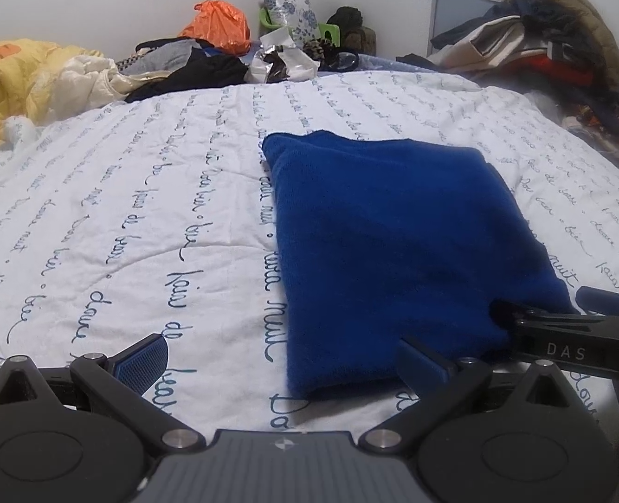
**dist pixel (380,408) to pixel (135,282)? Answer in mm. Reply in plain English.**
Pixel (135,282) lies at a distance from pixel (380,408) of about 188 mm.

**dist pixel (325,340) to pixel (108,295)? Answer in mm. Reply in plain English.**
Pixel (108,295) lies at a distance from pixel (325,340) of about 162 mm.

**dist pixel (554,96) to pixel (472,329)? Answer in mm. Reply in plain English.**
Pixel (472,329) lies at a distance from pixel (554,96) of about 1796 mm.

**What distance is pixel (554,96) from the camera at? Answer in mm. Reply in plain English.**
Pixel (554,96) is at a depth of 1290 mm.

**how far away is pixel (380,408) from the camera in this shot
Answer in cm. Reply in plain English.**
Pixel (380,408) has a depth from the camera of 16.6 cm.

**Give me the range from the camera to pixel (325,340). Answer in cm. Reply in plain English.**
From where the picture was taken, pixel (325,340) is about 17.0 cm away.

